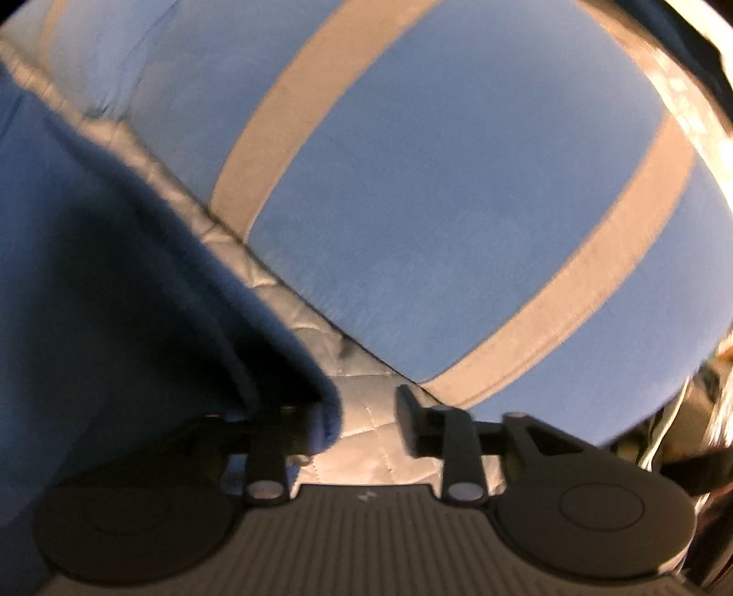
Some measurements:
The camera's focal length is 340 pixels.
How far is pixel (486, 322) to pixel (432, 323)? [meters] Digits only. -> 0.036
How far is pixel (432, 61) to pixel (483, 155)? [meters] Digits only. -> 0.065
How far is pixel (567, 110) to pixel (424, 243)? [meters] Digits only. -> 0.127
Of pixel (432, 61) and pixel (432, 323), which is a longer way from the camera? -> pixel (432, 323)
